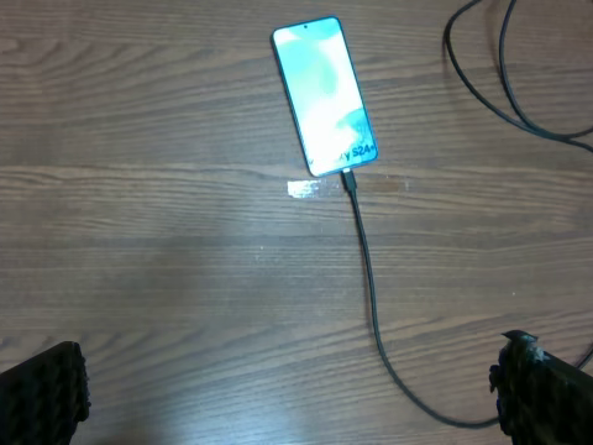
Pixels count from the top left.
**Question:** What's the z-distance of the surface at column 136, row 141 from the camera? Roughly is fine. Answer in a sentence.
**Answer:** The range from the camera to the surface at column 136, row 141 is 15 inches.

**Question:** Need depth of the surface at column 478, row 223 from the camera. Roughly is fine. Answer in a sentence.
**Answer:** Looking through the camera, the surface at column 478, row 223 is about 18 inches away.

**Question:** The surface at column 63, row 288 vs the surface at column 377, row 84: is the first one nearer the camera?
**Answer:** yes

**Question:** Measure the surface at column 173, row 166 to the surface at column 478, row 223, straight line. Roughly is fine. Answer in a sentence.
**Answer:** The estimated distance from the surface at column 478, row 223 to the surface at column 173, row 166 is 13 inches.

**Question:** What's the depth of the surface at column 47, row 226 in this frame? Roughly is fine. Answer in a sentence.
**Answer:** Along the camera's viewing axis, the surface at column 47, row 226 is 15 inches out.

